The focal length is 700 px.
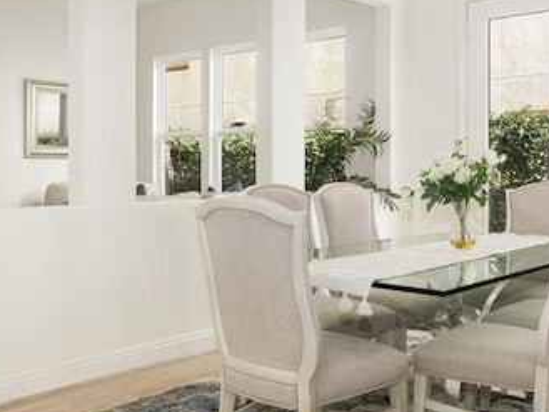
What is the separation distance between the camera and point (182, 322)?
14.0ft

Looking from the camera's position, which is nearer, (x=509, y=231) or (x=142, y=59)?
(x=509, y=231)

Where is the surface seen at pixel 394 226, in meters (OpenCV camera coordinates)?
(1.03, 0.17, 5.93)

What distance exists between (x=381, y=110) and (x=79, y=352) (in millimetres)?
3152

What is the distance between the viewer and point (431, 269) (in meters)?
2.59

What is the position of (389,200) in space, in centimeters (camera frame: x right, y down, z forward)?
(94, -4, 563)

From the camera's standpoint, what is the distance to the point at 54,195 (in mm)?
6773

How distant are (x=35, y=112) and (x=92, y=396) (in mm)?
4450

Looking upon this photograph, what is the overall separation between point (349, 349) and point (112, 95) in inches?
83.7

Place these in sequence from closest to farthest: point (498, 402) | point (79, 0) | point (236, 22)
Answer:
1. point (498, 402)
2. point (79, 0)
3. point (236, 22)

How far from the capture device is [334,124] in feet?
20.7

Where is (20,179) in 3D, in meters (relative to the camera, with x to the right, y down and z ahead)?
(-2.46, -0.27, 7.22)

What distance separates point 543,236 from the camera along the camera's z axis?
371 cm

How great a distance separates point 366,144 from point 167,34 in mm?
3254

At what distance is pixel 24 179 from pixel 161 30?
219cm

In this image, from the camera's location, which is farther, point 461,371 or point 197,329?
point 197,329

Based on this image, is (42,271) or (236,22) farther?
(236,22)

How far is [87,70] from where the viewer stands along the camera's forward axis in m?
3.73

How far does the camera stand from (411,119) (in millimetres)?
5875

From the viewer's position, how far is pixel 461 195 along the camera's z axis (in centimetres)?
305

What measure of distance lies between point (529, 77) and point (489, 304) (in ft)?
8.40

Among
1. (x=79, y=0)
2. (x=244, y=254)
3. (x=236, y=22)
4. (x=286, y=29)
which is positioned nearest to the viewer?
(x=244, y=254)

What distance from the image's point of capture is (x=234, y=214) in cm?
220
